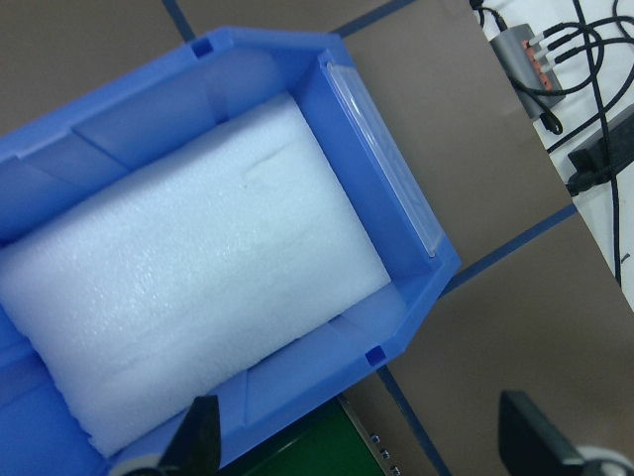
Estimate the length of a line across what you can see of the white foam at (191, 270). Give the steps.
True size ≈ 25.2 cm
Endpoints: (44, 359), (337, 182)
Size in the image = sqrt((337 - 44)^2 + (359 - 182)^2) = 342 px
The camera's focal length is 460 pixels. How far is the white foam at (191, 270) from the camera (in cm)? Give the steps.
Depth = focal length * true size / size in the image = 460 * 25.2 / 342 = 33.9 cm
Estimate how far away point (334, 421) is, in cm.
32.0
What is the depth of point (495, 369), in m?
0.41
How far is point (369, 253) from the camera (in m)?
0.37
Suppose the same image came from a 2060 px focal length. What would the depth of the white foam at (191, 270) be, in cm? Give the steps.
Depth = focal length * true size / size in the image = 2060 * 25.2 / 342 = 151.8 cm
